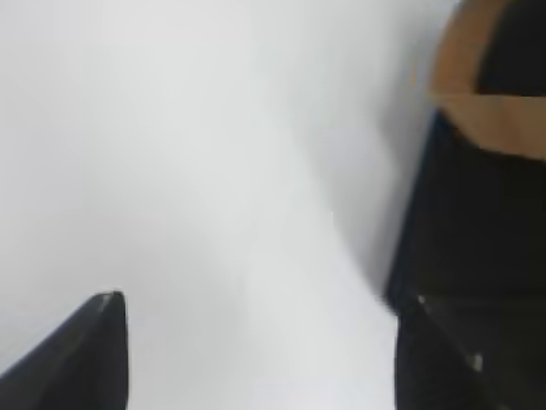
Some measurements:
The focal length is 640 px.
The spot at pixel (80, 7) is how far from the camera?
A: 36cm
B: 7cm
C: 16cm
A

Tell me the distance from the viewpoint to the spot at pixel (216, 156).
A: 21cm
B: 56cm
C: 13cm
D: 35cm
D

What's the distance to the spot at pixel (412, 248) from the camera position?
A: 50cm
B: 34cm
B

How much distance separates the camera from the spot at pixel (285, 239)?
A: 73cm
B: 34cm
B

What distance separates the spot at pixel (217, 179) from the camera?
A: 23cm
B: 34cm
B

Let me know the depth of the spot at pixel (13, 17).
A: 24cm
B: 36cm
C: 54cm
B

